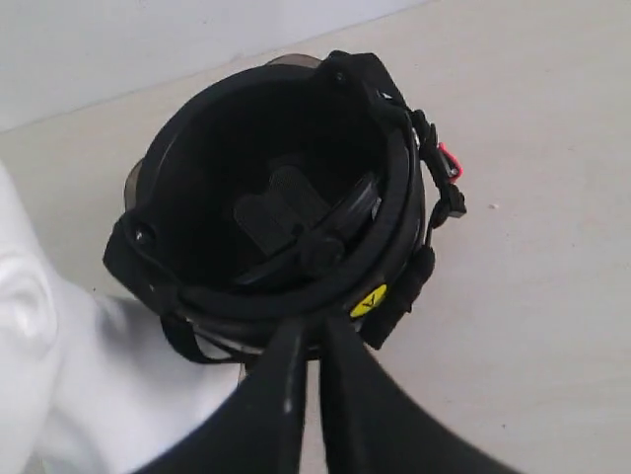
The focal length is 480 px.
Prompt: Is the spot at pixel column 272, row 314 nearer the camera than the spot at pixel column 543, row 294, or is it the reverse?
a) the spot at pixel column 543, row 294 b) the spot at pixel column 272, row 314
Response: b)

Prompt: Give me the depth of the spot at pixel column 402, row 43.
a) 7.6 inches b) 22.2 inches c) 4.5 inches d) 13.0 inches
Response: b)

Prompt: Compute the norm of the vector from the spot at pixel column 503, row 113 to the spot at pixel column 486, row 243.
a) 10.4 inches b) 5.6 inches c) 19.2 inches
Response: b)

